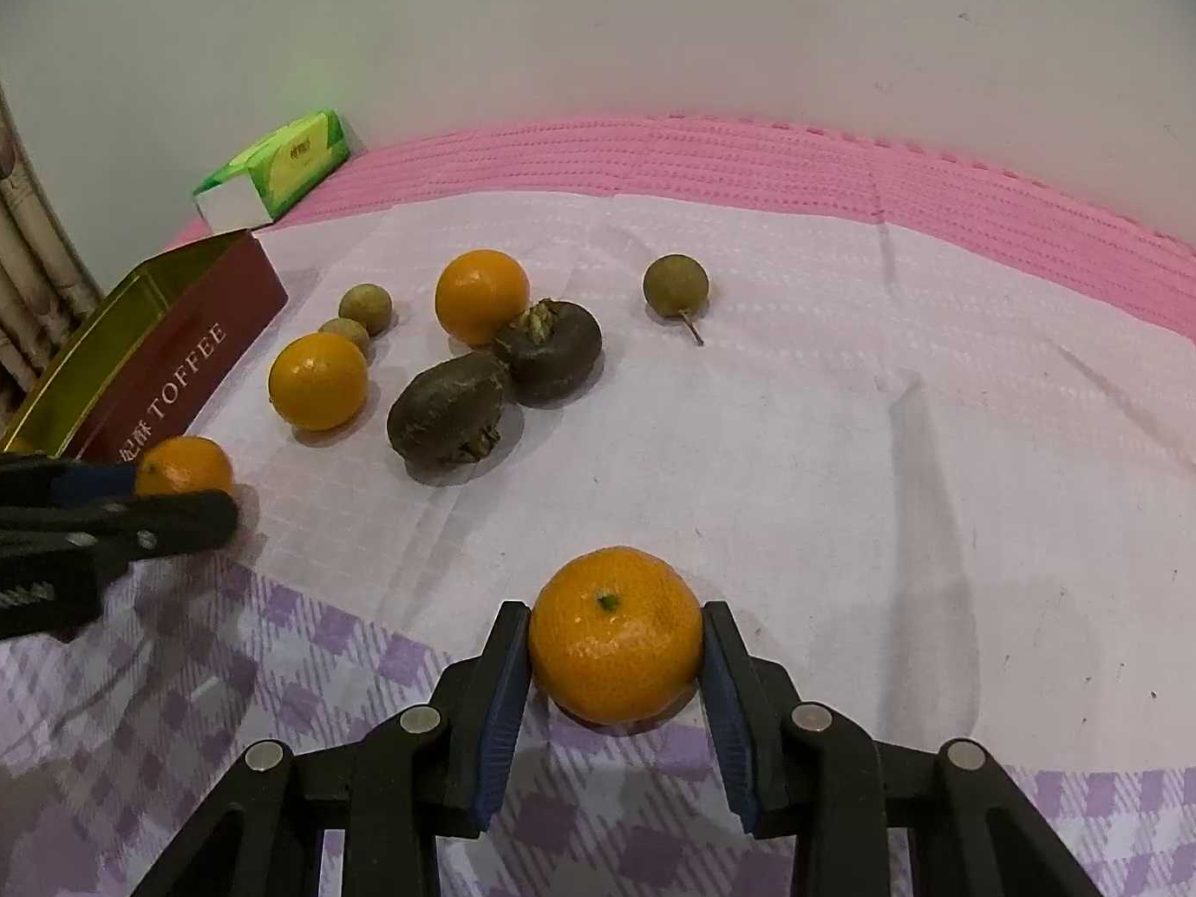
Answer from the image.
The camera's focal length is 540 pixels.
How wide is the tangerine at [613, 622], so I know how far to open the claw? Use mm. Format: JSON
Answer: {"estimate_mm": 36}
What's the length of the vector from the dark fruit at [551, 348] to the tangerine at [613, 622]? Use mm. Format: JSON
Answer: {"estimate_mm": 95}
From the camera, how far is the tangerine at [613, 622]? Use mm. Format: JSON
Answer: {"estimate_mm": 101}
